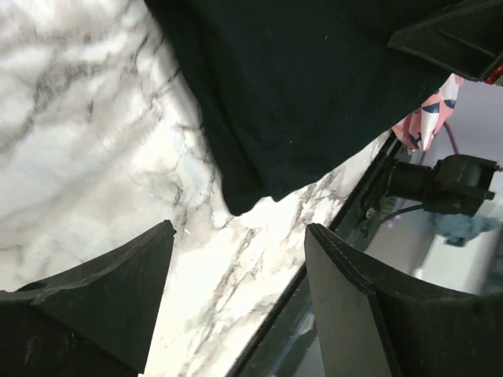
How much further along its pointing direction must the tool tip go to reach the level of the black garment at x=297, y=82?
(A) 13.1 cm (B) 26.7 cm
(A)
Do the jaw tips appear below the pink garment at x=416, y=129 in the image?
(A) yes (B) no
(A)
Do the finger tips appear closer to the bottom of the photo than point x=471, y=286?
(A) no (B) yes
(A)
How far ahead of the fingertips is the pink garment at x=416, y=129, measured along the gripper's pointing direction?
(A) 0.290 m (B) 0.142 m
(A)
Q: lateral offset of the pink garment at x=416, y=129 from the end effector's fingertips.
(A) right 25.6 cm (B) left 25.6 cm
(A)
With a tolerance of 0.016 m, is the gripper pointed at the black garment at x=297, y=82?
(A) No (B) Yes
(A)
